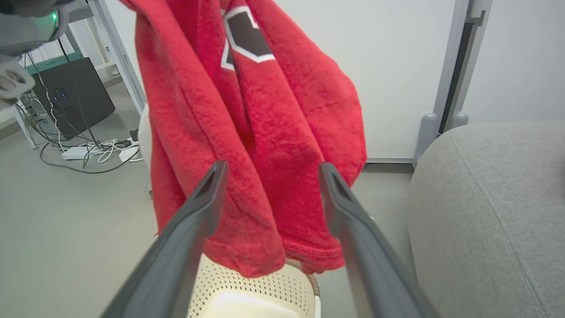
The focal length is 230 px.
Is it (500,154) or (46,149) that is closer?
(500,154)

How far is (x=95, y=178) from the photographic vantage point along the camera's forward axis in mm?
1068

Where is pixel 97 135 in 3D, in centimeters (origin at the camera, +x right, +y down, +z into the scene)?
(-129.6, -16.5, 153.7)

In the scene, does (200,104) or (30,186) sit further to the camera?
(30,186)

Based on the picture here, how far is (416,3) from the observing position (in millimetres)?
526

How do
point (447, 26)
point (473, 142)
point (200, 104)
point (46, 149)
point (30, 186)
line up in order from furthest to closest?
point (46, 149), point (30, 186), point (447, 26), point (473, 142), point (200, 104)

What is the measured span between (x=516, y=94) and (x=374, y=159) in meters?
0.404

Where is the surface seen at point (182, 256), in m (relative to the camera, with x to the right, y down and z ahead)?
(-0.028, 0.027, 0.063)

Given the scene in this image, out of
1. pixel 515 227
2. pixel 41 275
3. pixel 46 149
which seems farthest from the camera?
pixel 46 149

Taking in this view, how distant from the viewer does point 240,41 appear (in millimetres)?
131

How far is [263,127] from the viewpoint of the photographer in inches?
5.34

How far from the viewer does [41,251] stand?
2.397ft

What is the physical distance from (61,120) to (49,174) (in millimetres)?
499

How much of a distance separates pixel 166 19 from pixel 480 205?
1.229ft

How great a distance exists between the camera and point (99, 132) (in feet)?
5.215

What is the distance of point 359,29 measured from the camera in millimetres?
580

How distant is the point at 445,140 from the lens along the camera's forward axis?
421mm

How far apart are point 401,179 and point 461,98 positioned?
306 mm

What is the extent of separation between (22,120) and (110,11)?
1.449 metres

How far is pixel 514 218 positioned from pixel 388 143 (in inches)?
20.66

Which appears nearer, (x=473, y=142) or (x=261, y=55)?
(x=261, y=55)

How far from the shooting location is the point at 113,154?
122.8 centimetres

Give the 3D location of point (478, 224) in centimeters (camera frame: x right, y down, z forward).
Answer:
(23.4, 7.8, 27.4)
